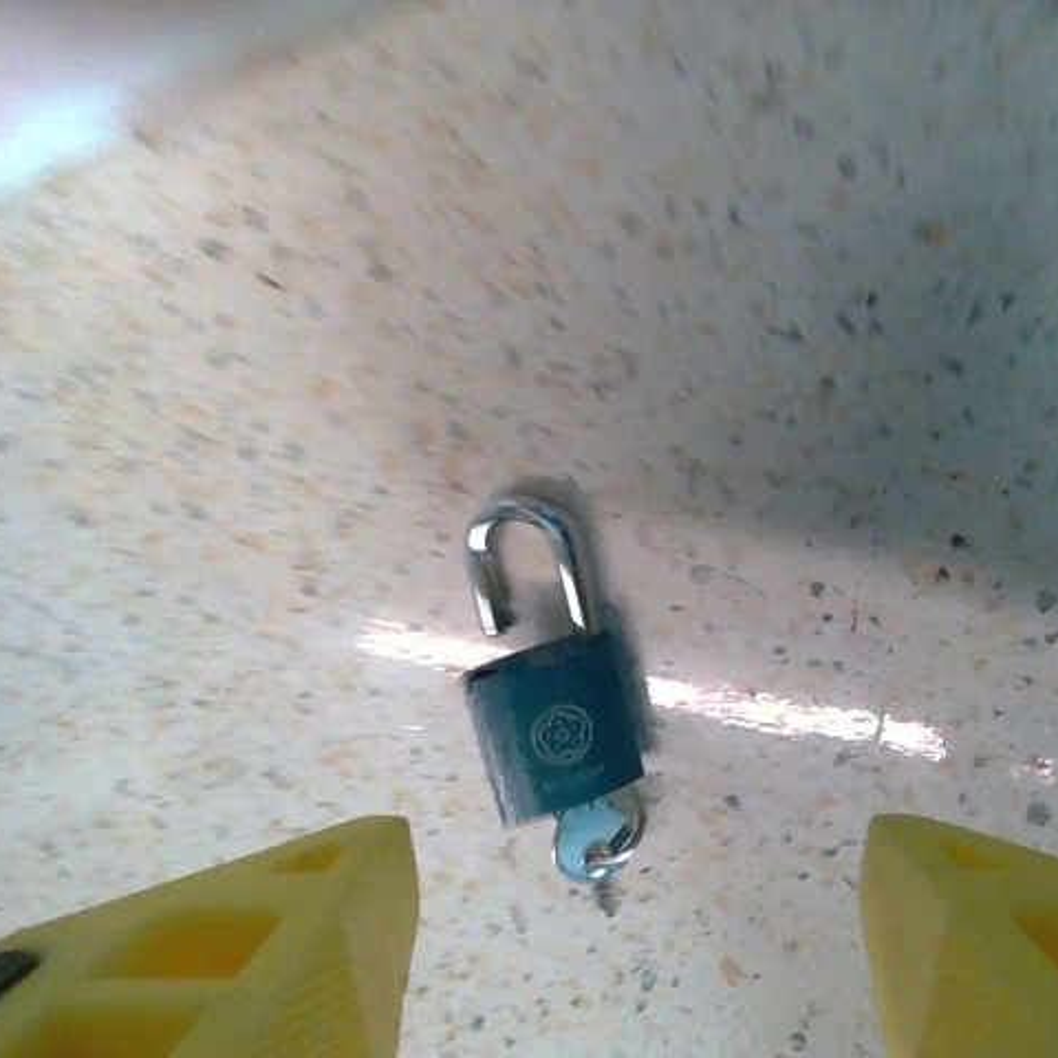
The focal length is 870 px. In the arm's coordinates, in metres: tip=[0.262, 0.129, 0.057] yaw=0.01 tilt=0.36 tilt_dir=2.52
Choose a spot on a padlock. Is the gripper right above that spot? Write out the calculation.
Padlock: pixel (556, 739)
Where the gripper would land: (724, 680)
Offset right in the image ≈ -0.024 m
Offset up in the image ≈ -0.008 m
Image right, in the arm's axes = (cos(yaw), sin(yaw)) = (cos(0.01), sin(0.01)) = (1.000, 0.010)
Image up, in the arm's axes = (-sin(yaw), cos(yaw)) = (-0.010, 1.000)
Move = offset right × image right + offset up × image up = -0.024 × (1.000, 0.010) + (-0.008) × (-0.010, 1.000) = (-0.024, -0.008) m
Goal = tip + move = (0.262, 0.129) + (-0.024, -0.008) = (0.238, 0.121) m
Length of the move = √((-0.024)² + (-0.008)²) = 0.025 m
Lined up (within 0.02 m)? 0.025 ≥ 0.02, so no
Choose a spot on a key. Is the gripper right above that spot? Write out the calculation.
Key: pixel (596, 836)
Where the gripper would land: (724, 680)
Offset right in the image ≈ -0.020 m
Offset up in the image ≈ -0.028 m
Image right, in the arm's axes = (cos(yaw), sin(yaw)) = (cos(0.01), sin(0.01)) = (1.000, 0.010)
Image up, in the arm's axes = (-sin(yaw), cos(yaw)) = (-0.010, 1.000)
Move = offset right × image right + offset up × image up = -0.020 × (1.000, 0.010) + (-0.028) × (-0.010, 1.000) = (-0.020, -0.028) m
Goal = tip + move = (0.262, 0.129) + (-0.020, -0.028) = (0.242, 0.101) m
Length of the move = √((-0.020)² + (-0.028)²) = 0.034 m
Lined up (within 0.02 m)? 0.034 ≥ 0.02, so no
